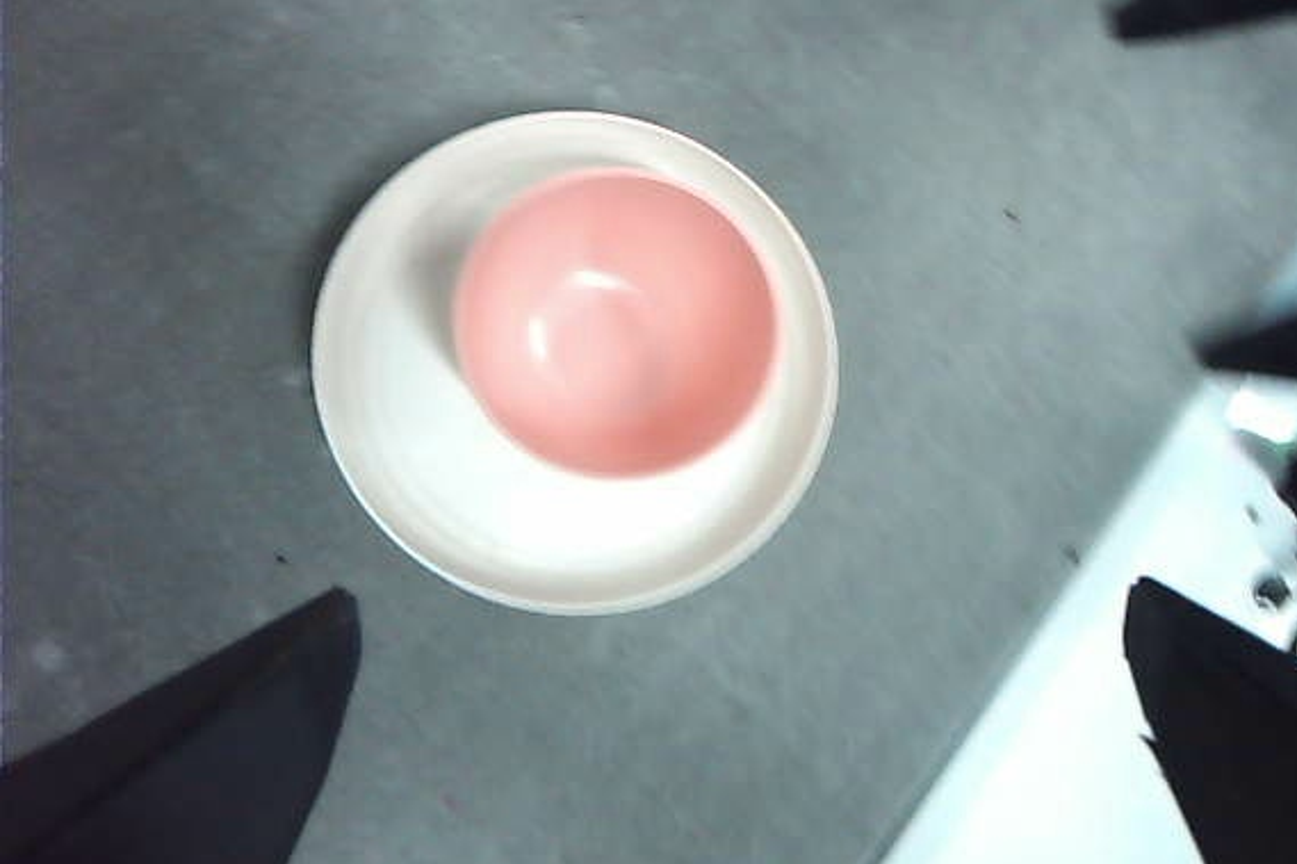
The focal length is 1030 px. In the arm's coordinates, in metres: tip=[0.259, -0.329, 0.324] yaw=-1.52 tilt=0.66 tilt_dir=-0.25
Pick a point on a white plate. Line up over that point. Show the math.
White plate: at (529, 534)
Going straight down, the gripper lands at: (582, 637)
Gap right in the image ≈ -0.022 m
Gap up in the image ≈ 0.040 m
Image right, in the arm's axes = (cos(yaw), sin(yaw)) = (cos(-1.52), sin(-1.52)) = (0.051, -0.999)
Image up, in the arm's axes = (-sin(yaw), cos(yaw)) = (0.999, 0.051)
Move = gap right · image right + gap up · image up = -0.022 · (0.051, -0.999) + 0.040 · (0.999, 0.051) = (0.039, 0.024) m
Target = tip + move = (0.259, -0.329) + (0.039, 0.024) = (0.298, -0.305) m
Distance to move = √(0.039² + 0.024²) = 0.046 m
Already lined up (within 0.02 m)? 0.046 ≥ 0.02, so no
